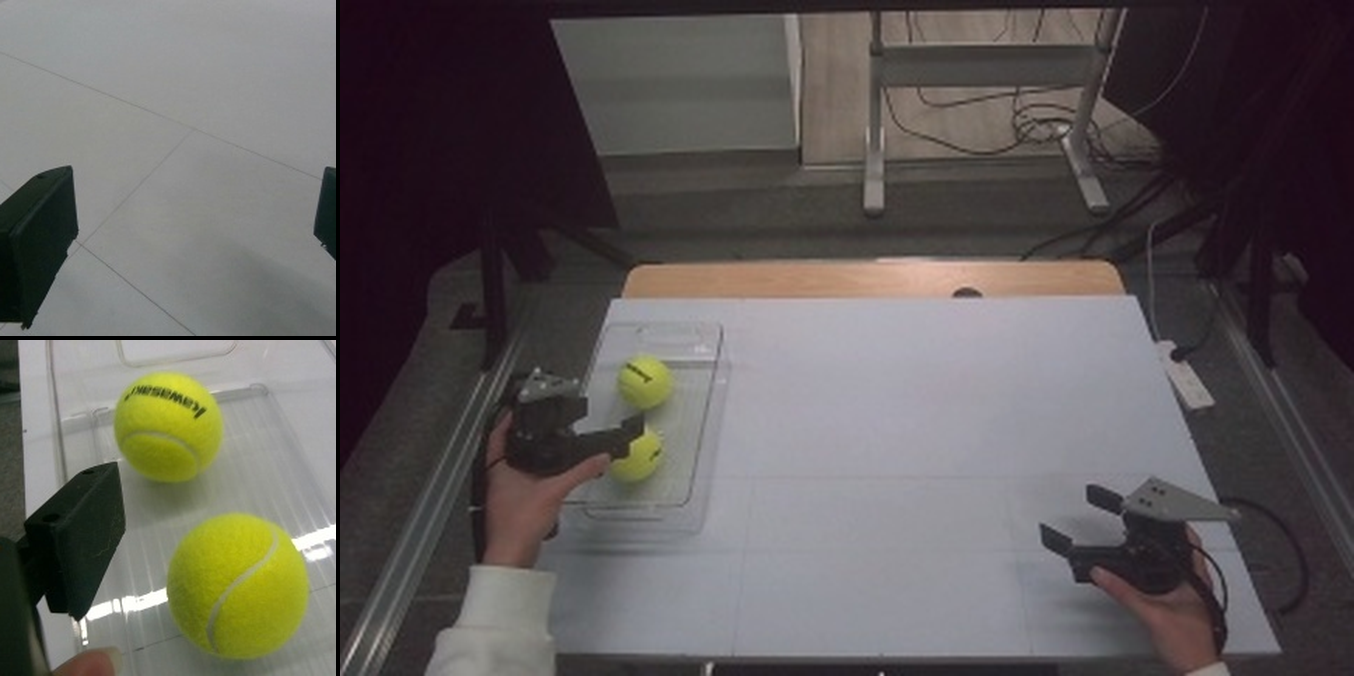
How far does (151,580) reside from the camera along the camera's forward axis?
0.567 ft

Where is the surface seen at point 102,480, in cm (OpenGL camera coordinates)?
(-1.8, 0.8, -9.2)

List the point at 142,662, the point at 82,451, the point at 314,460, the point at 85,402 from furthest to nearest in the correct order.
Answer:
the point at 85,402 > the point at 82,451 > the point at 314,460 > the point at 142,662

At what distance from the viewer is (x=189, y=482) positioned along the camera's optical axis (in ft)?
0.670

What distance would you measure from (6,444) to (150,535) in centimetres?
109.5

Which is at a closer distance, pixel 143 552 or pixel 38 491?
pixel 143 552

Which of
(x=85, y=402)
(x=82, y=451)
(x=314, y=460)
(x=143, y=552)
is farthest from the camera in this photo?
(x=85, y=402)

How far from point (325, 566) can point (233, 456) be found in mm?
97

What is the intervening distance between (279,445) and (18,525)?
2.987 feet

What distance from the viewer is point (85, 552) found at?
8.3cm

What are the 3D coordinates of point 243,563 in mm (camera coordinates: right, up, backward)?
(30, -22, -118)

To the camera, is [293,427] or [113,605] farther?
[293,427]

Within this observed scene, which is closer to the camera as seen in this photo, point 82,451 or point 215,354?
point 82,451

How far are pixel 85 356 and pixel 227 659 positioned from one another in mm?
275

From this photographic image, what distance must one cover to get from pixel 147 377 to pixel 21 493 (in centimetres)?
95.0

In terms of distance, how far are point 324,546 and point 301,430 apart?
3.85 inches

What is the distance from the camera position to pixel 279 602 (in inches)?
4.63

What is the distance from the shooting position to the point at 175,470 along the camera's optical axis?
0.178 meters

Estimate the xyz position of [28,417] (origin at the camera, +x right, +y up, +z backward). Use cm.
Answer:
(-10.8, 7.2, -25.9)

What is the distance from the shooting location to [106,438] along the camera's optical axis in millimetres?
239

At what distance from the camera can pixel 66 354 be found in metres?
0.289

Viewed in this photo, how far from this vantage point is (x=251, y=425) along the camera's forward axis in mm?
230

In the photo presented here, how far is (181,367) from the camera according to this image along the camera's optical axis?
27.1 cm
